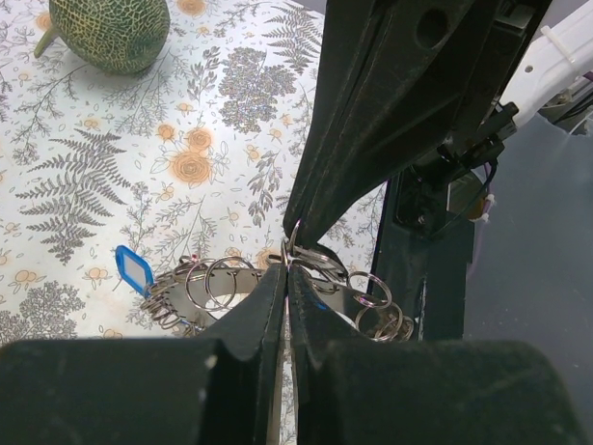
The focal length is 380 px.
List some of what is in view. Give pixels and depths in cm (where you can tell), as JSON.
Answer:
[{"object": "keyring", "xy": [218, 303]}, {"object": "blue tag", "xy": [132, 270], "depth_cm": 35.8}, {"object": "small wire ring", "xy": [291, 240]}]

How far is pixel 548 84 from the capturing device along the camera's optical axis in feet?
1.209

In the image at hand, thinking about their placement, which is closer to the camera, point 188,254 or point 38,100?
point 188,254

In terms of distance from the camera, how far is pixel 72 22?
37.0 cm

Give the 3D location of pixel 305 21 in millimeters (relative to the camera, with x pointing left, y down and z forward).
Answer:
(-14, -321, 606)

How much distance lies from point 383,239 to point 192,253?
0.226 meters

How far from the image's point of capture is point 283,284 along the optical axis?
119 mm

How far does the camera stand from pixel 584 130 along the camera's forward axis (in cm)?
68.9

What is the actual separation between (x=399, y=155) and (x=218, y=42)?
1.535ft

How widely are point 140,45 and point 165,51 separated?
101 mm

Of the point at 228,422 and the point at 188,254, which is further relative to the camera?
the point at 188,254

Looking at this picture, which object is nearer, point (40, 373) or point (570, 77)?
point (40, 373)

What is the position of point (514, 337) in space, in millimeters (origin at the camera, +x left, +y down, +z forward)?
(-264, 139, 457)

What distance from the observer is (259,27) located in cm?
56.9

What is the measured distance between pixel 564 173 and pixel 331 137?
657 millimetres

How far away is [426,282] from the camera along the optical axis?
45.2 cm

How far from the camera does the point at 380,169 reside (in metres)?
0.150

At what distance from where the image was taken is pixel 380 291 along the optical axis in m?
0.430
